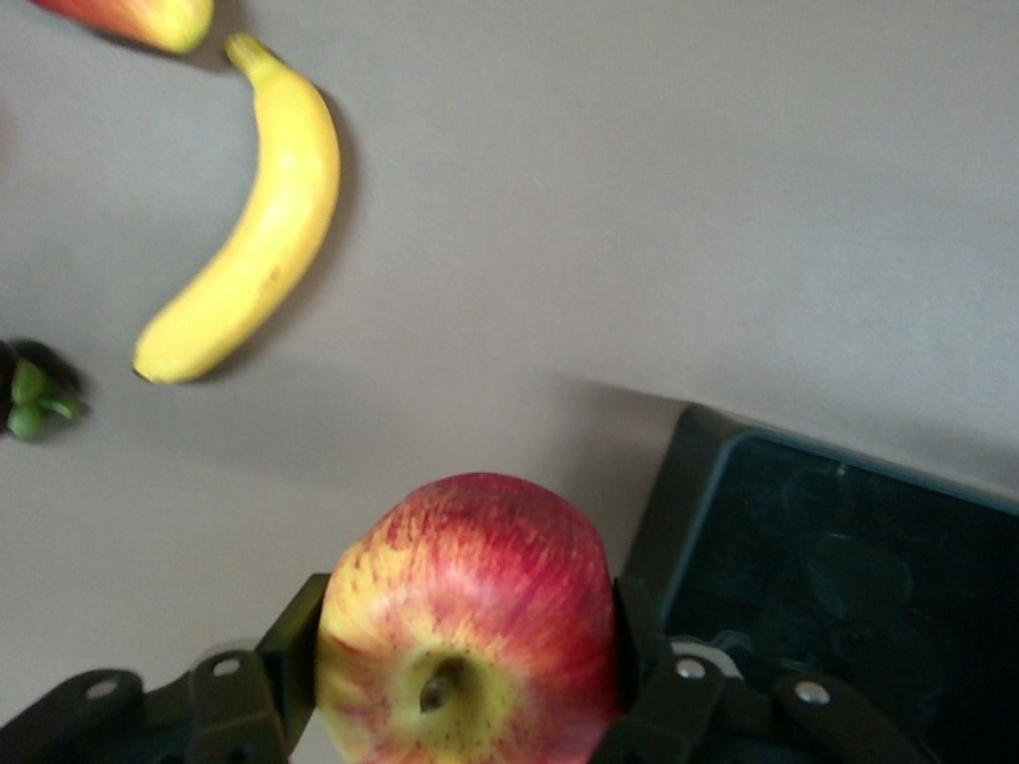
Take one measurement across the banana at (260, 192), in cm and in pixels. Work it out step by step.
Actual size ≈ 16.6 cm
Edges: (207, 373), (296, 73)
Size in the image = √((296 − 207)² + (373 − 73)²) = 313 px
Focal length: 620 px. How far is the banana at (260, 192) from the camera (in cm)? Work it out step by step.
Distance = focal length × actual size / size in the image = 620 × 16.6 / 313 = 32.9 cm
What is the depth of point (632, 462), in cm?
36.4
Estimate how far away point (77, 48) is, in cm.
33.1
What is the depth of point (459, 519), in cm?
13.5
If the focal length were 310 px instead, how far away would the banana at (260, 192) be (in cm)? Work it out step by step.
Distance = focal length × actual size / size in the image = 310 × 16.6 / 313 = 16.4 cm
